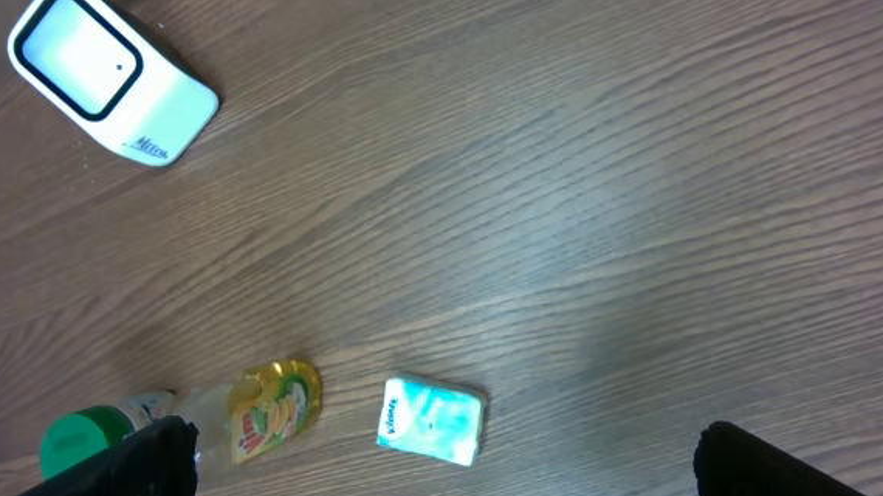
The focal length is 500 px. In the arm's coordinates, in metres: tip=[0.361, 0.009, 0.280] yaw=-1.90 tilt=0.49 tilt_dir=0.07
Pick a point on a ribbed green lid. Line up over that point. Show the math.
Ribbed green lid: at (89, 430)
Where the gripper would land: (539, 317)
Error right in the image ≈ -0.323 m
Error up in the image ≈ -0.086 m
Image right, in the arm's axes = (cos(yaw), sin(yaw)) = (cos(-1.90), sin(-1.90)) = (-0.323, -0.946)
Image up, in the arm's axes = (-sin(yaw), cos(yaw)) = (0.946, -0.323)
Move = error right × image right + error up × image up = -0.323 × (-0.323, -0.946) + (-0.086) × (0.946, -0.323) = (0.023, 0.333) m
New position = tip + move = (0.361, 0.009) + (0.023, 0.333) = (0.384, 0.342) m
Length of the move = √(0.023² + 0.333²) = 0.334 m
Lined up before the move (within 0.02 m)? 0.334 ≥ 0.02, so no
